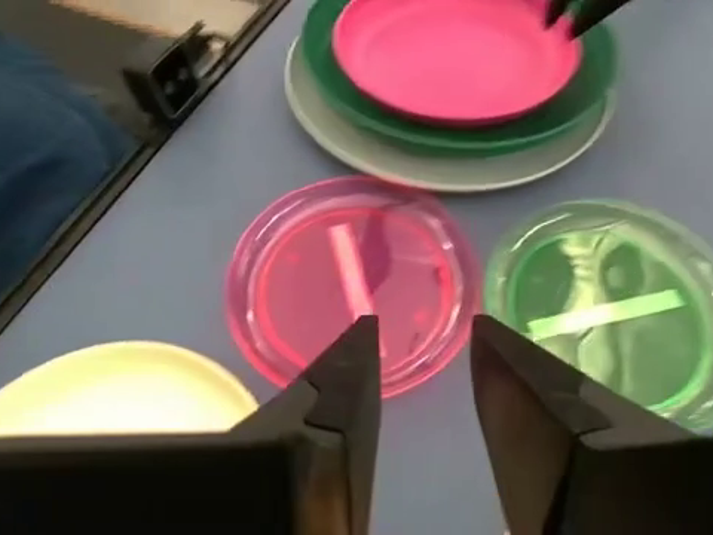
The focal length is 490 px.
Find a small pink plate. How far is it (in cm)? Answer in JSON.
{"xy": [459, 61], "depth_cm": 40.0}
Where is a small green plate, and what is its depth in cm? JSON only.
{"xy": [611, 287], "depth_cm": 30.5}
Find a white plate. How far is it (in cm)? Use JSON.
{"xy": [465, 176], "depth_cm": 34.1}
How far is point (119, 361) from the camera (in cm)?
27.6
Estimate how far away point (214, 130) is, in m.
0.392
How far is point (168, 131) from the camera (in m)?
0.386
